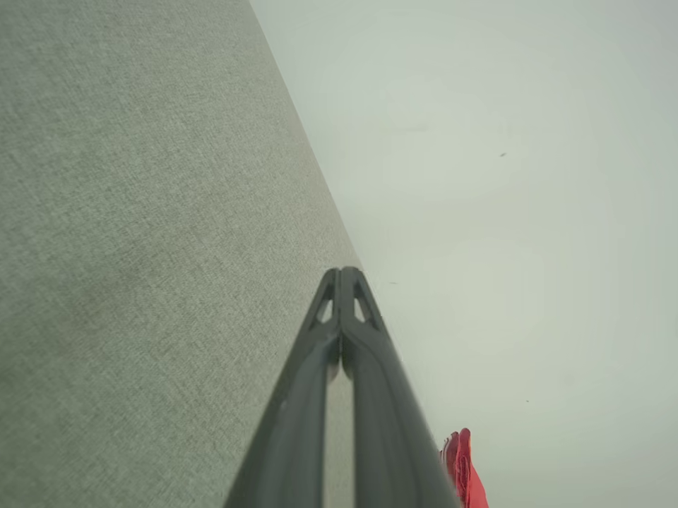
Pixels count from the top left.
For this image, is the camera closer to the spot at (27, 434) or not, when compared with the spot at (217, 97)? (yes/no) Yes.
Measure the spot at (506, 247) to the spot at (384, 153), straight line. distance from the spot at (506, 247) to the spot at (384, 153) is roughly 28.4 centimeters
Which one is less deep in the scene, the spot at (506, 247) or the spot at (566, 49)? In the comparison between the spot at (506, 247) and the spot at (566, 49), the closer to the camera is the spot at (566, 49).
In the actual world, the spot at (566, 49) is how far from the spot at (217, 97)? The Euclidean distance from the spot at (566, 49) to the spot at (217, 97) measures 51.8 centimeters.
For this image, is the camera closer to the spot at (227, 297) or not, when compared with the spot at (442, 348)? (yes/no) Yes.
